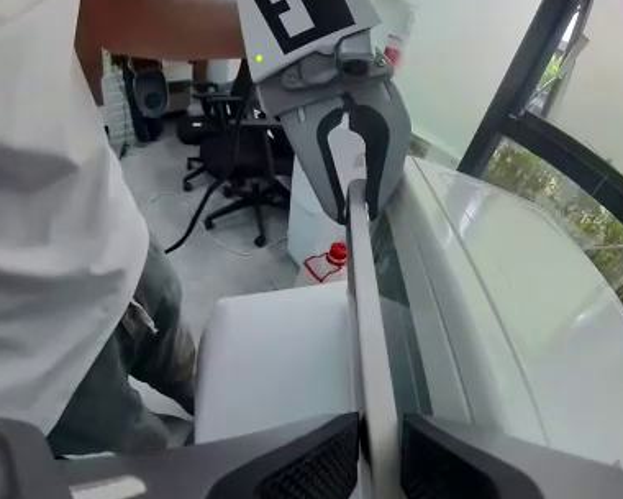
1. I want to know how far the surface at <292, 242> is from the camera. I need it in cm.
139.2 cm
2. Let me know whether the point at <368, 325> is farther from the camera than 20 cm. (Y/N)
N
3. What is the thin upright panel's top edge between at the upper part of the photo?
It is between the two fingers of the gray gripper.
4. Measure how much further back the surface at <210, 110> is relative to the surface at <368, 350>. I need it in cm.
185.2 cm
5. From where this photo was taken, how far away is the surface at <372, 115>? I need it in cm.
19.6 cm
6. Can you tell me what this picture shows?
A gray gripper and a second pair of jaws at the bottom hold the edge of a thin upright panel beside a white surface, with a person in a white shirt on the left and black office chairs behind.
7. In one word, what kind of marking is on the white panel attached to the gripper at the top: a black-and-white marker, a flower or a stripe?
Marker
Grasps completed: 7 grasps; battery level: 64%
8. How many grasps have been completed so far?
7 grasps
